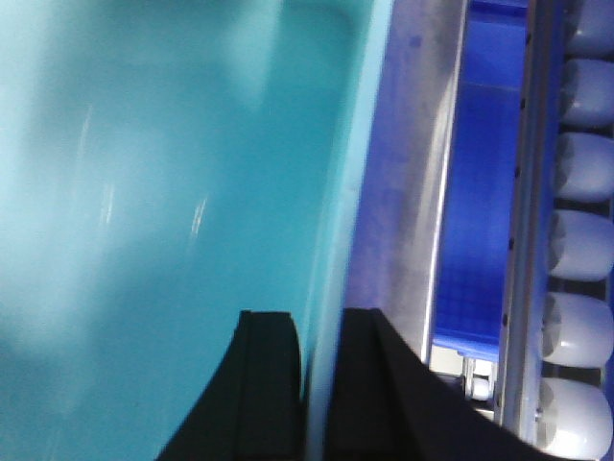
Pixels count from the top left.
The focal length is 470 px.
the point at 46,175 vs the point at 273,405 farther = point at 46,175
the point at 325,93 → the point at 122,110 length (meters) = 0.09
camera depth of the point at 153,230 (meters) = 0.20
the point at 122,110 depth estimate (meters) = 0.21
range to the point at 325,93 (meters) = 0.22
